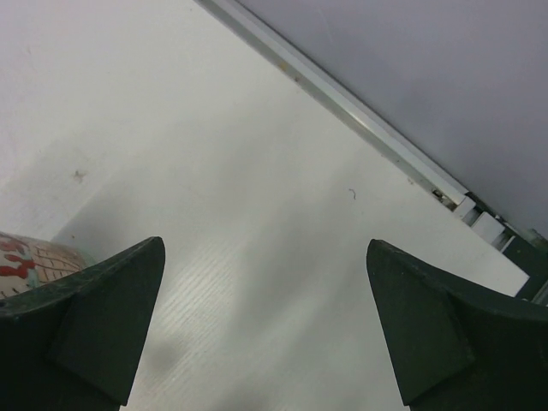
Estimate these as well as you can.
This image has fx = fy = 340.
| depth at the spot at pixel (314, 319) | 0.250 meters |
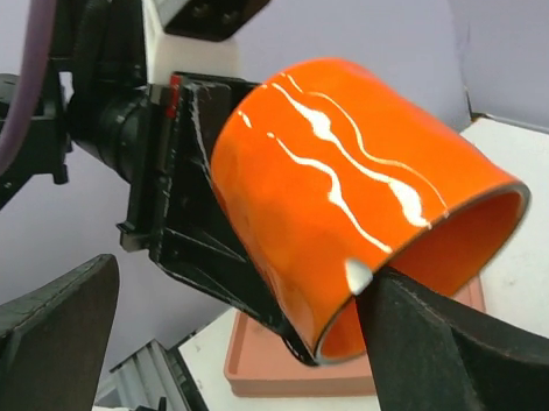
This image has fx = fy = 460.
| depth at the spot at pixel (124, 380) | 0.736 meters |
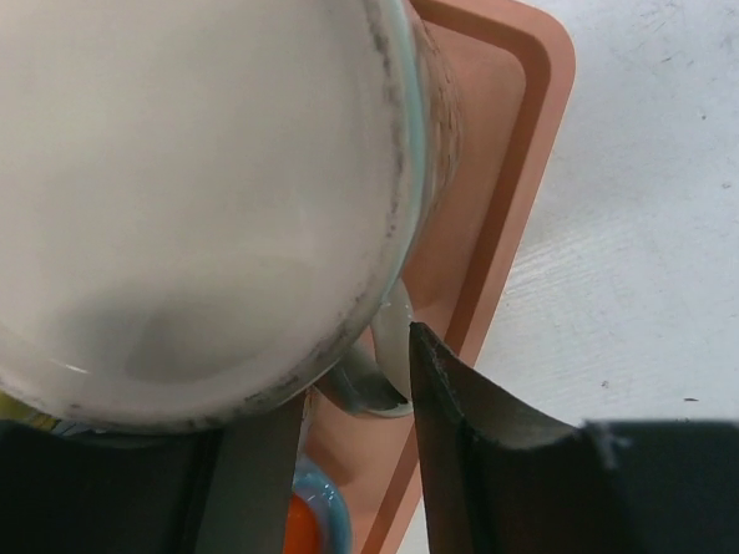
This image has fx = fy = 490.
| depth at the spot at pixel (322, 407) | 0.230 meters |
